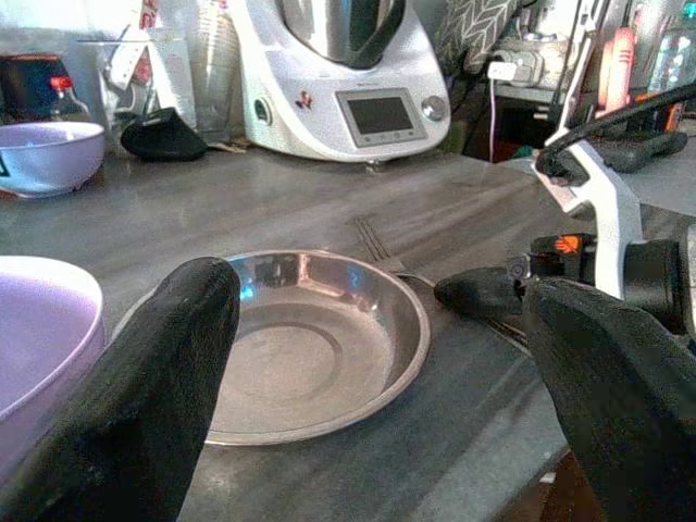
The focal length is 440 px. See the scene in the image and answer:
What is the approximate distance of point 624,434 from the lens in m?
0.067

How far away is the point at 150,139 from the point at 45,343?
461 millimetres

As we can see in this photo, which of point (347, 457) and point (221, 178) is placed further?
point (221, 178)

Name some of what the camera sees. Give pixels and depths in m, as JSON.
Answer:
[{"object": "white kitchen machine", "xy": [345, 83], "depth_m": 0.596}]

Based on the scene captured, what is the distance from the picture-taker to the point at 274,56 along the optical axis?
557mm

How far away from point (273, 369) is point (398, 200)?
0.296 meters

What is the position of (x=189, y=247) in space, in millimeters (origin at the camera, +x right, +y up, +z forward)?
(-141, 10, 378)

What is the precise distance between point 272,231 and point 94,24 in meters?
0.463

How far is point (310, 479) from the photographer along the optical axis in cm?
18.3

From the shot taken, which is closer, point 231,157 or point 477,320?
point 477,320

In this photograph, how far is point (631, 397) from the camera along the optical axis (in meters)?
0.065

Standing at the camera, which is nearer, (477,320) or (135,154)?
(477,320)

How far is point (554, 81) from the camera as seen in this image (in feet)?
2.538

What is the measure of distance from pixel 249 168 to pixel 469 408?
469 millimetres

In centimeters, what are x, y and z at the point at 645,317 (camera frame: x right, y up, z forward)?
(4.9, -1.0, 7.3)

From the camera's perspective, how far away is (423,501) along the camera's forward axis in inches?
6.93

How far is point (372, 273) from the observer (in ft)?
0.937

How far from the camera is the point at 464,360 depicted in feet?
0.823
